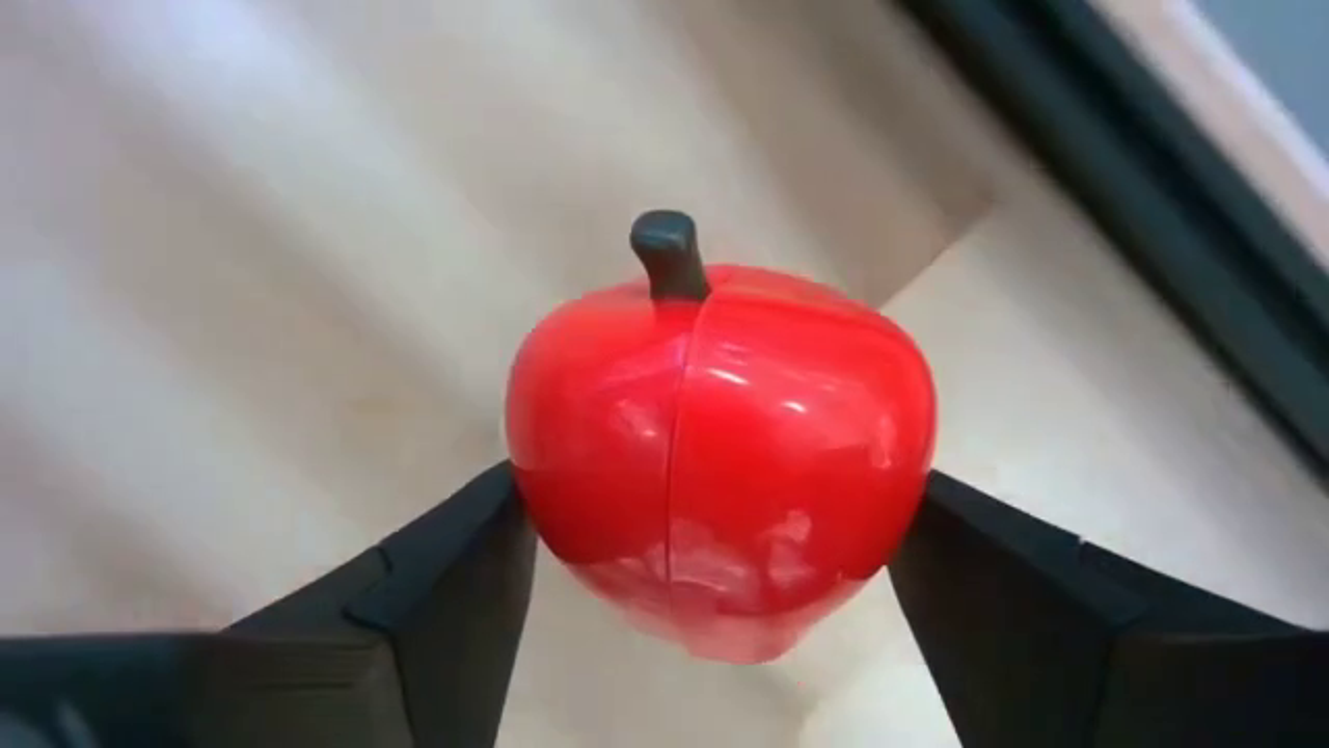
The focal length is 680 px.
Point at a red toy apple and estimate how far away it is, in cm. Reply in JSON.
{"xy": [717, 468], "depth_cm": 7.8}
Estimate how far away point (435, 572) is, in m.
0.07
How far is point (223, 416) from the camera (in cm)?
17.6
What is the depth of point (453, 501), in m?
0.09
